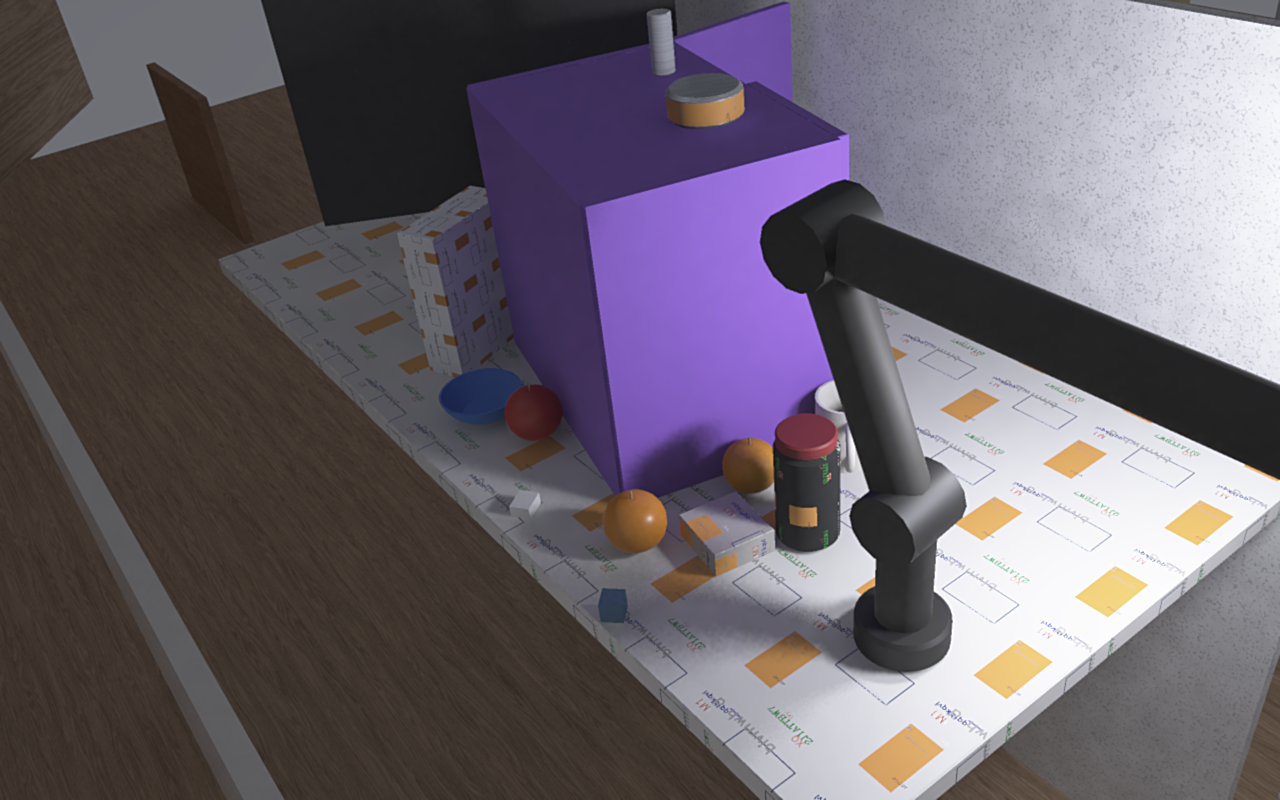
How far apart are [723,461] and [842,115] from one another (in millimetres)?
626

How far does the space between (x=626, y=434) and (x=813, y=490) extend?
21.8 centimetres

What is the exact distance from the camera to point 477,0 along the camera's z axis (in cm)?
158.8

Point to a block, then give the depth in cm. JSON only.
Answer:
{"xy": [525, 504], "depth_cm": 128.1}

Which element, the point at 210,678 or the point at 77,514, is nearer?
the point at 210,678

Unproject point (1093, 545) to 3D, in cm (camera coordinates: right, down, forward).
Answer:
(47.1, 15.1, 115.7)

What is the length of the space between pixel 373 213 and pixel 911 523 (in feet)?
3.637

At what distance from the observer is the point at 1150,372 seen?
71.9 centimetres

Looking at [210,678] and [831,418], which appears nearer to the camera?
[210,678]

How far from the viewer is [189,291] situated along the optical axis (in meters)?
3.704

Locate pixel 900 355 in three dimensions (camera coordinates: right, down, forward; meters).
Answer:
(0.347, -0.059, 1.484)

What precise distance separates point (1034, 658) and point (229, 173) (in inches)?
136.08

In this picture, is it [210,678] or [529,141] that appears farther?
[529,141]

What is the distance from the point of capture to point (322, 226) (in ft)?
6.607

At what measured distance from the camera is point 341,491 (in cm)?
272.2

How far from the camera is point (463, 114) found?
5.504 ft

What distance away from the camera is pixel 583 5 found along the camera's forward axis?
5.276 feet

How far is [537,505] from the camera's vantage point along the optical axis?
1.296 metres
